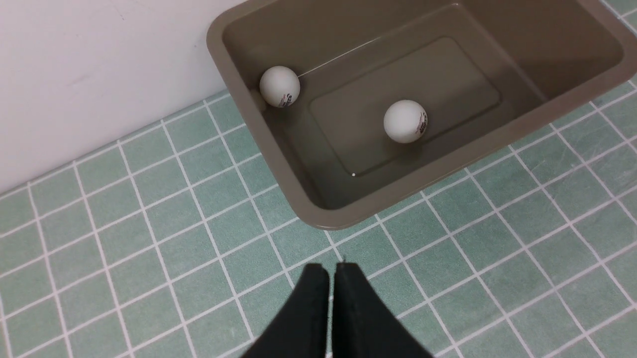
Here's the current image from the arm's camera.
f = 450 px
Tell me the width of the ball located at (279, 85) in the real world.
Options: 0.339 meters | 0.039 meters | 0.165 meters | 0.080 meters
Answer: 0.039 meters
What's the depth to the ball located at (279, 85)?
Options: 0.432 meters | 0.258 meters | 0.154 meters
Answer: 0.432 meters
